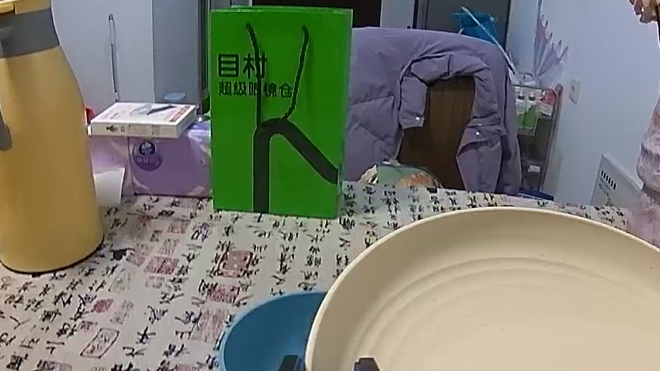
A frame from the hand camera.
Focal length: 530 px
Is the green paper bag at (276, 63) small enough across to fit a 0.3 metres opening?
=> yes
Let me know the depth of the blue bowl at (269, 331). I need it in meters. Leave out the unit.
=> 0.431
